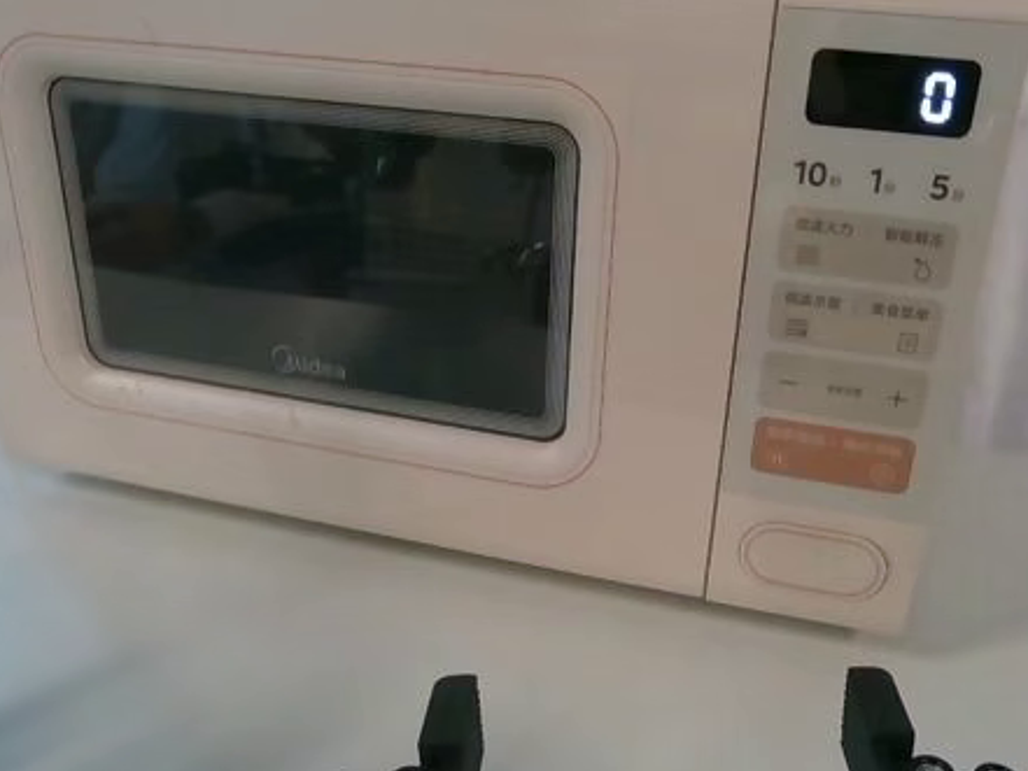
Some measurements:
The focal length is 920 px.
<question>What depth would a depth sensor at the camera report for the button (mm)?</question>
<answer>361 mm</answer>
